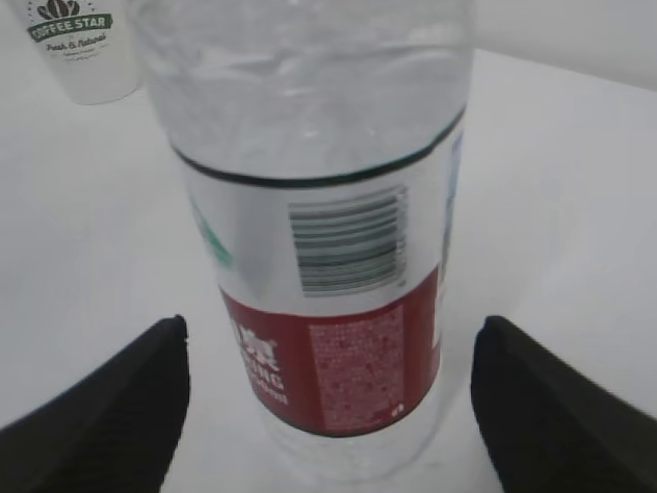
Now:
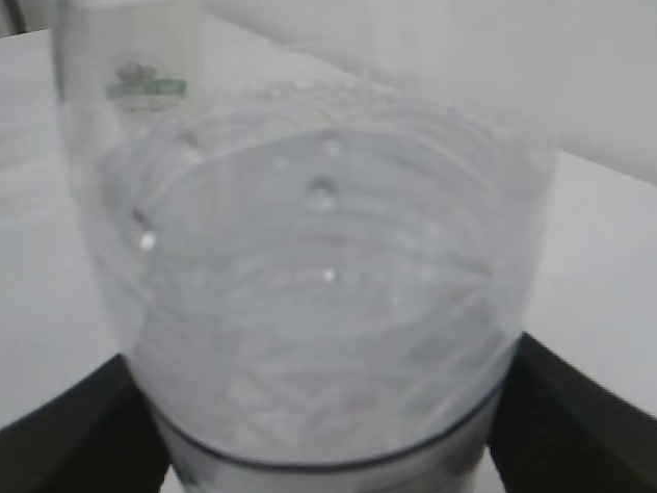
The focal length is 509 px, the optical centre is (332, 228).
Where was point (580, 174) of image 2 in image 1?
[492, 67]
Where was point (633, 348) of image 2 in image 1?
[537, 195]
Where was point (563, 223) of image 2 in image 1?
[479, 108]
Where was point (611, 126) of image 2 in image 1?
[516, 20]
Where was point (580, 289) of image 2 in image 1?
[494, 158]
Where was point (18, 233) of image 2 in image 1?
out of view
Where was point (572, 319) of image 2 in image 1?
[487, 181]
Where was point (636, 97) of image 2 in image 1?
out of view
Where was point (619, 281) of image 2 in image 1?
[525, 147]
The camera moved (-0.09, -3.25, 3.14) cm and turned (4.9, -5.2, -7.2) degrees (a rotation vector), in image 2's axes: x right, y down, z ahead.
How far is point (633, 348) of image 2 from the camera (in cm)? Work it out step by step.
In image 1: (537, 195)
Lens distortion: small
Corrected for the turn = (537, 195) rotated by (-4.9, 5.2, 7.2) degrees = (593, 268)
Parallax in y = 268 - 348 = -80 px
Pixels from centre = 268 - 228 = 40 px
Depth = (focal length · move down - pixels from centre · move ahead) / parallax = (509 · (-3.25) - 40 · 3.14) / (-80) = (-1654.25 - 125.6) / (-80) = -1779.85 / (-80) = 22.2 cm
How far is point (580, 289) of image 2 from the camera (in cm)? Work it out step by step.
In image 1: (494, 158)
Lens distortion: small
Corrected for the turn = (494, 158) rotated by (-4.9, 5.2, 7.2) degrees = (550, 225)
Parallax in y = 225 - 289 = -64 px
Pixels from centre = 225 - 228 = -3 px
Depth = (focal length · move down - pixels from centre · move ahead) / parallax = (509 · (-3.25) - (-3) · 3.14) / (-64) = (-1654.25 - (-9.42)) / (-64) = -1644.83 / (-64) = 25.7 cm
